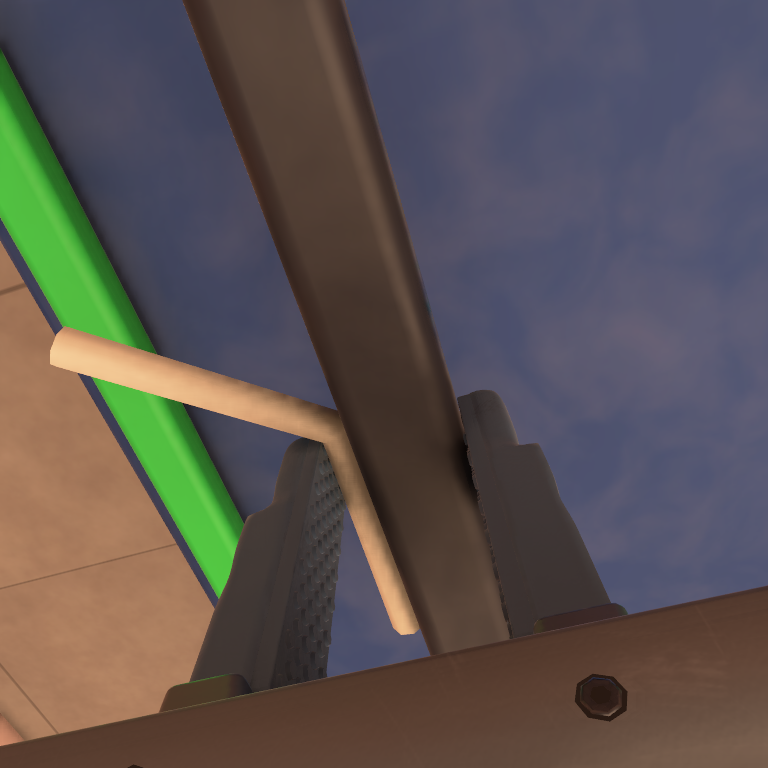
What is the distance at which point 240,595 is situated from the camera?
10.3 cm

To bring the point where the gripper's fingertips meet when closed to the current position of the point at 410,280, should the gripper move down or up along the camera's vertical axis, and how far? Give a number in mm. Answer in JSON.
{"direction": "up", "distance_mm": 37}

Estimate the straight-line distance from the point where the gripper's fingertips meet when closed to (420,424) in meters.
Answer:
0.03

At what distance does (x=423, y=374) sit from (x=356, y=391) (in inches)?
0.57

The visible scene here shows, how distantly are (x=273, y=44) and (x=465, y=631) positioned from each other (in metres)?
0.14

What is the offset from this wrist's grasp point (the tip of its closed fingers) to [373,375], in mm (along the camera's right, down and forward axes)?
(-6, -18, -32)

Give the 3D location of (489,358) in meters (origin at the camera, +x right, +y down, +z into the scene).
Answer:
(0.050, -0.012, 0.274)

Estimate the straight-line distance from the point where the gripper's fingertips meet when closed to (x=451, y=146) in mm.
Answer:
140

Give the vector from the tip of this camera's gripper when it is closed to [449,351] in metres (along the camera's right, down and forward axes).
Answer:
(0.027, -0.031, 0.119)

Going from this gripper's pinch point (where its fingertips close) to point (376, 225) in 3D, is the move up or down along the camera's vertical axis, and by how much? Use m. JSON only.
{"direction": "up", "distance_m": 0.046}

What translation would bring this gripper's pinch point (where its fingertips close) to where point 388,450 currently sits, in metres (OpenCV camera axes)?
(-0.003, -0.002, -0.025)

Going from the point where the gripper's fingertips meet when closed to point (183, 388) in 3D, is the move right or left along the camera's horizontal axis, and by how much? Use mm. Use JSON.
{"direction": "left", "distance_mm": 51}

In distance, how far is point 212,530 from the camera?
0.954 feet

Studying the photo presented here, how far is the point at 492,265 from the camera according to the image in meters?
0.26

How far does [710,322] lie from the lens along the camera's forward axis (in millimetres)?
266

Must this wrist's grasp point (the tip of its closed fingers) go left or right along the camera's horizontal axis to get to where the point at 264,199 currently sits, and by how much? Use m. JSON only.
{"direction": "left", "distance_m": 0.026}

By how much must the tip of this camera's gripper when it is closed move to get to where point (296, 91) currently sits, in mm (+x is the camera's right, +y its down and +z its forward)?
(-19, -66, -55)

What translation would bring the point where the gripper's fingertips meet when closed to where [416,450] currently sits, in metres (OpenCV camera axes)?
(0.003, -0.002, -0.025)

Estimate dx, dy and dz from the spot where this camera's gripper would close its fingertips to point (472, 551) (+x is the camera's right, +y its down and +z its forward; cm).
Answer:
(1.7, 2.4, -1.3)
